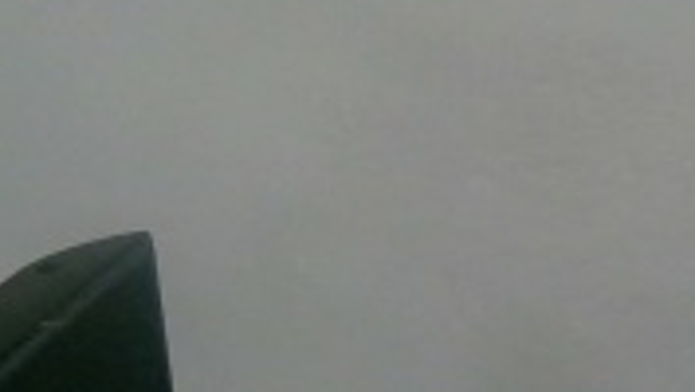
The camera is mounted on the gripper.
Relative to the camera, the spot at pixel (60, 9) sits at a depth of 22 centimetres.
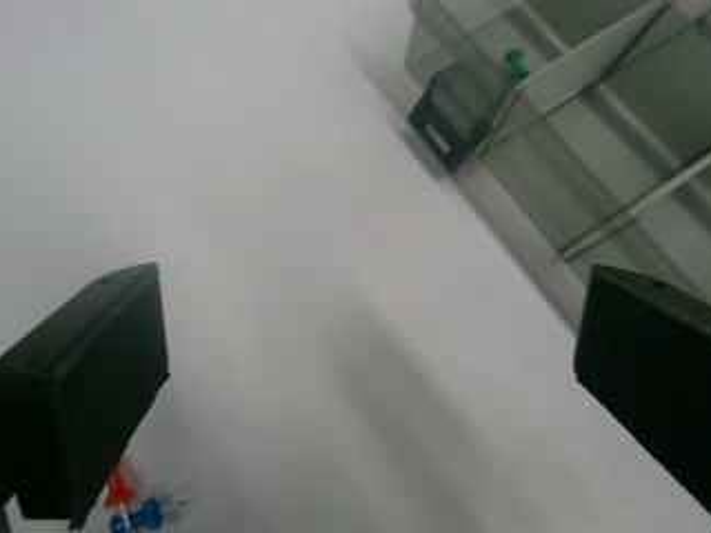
Relative to the camera, the spot at pixel (545, 460) sits at a depth of 16 centimetres.
